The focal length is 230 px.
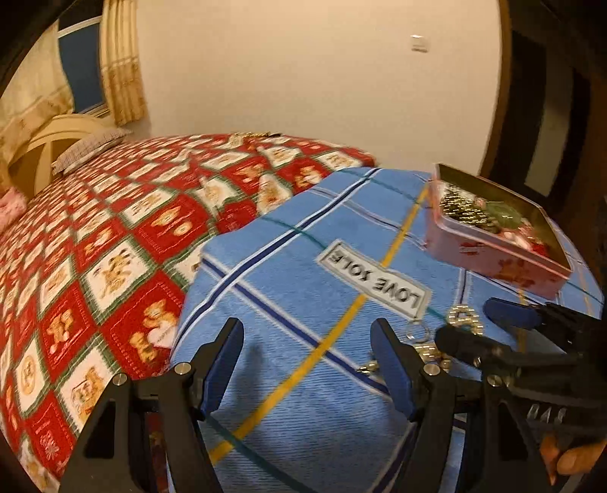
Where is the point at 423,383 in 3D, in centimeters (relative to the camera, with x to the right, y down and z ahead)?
(4.2, 4.4, 6.8)

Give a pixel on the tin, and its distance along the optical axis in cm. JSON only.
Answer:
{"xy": [489, 250], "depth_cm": 17.4}

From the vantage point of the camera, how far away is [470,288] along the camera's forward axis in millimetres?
182

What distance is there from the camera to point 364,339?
150 mm

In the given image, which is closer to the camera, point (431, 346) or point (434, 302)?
point (431, 346)

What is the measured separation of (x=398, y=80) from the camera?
0.89m

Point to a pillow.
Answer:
[87,148]

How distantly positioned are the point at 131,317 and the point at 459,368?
0.27m

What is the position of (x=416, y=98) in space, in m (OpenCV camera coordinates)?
(0.593, -0.871, 0.919)

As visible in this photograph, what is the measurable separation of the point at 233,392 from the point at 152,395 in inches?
2.42

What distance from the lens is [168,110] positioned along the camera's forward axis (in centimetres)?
152.3

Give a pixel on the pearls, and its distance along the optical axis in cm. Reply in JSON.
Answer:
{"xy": [463, 317], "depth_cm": 15.9}

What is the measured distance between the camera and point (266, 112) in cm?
138.1

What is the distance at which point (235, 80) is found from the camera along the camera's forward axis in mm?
1266

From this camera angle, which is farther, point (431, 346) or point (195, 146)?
point (195, 146)

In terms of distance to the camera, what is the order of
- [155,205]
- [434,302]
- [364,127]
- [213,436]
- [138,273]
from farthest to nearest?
[364,127] > [155,205] > [138,273] > [434,302] > [213,436]

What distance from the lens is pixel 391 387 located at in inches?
3.16

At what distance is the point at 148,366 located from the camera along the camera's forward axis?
0.472 ft

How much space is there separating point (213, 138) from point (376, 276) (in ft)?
2.20

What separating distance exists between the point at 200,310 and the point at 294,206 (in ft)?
0.47
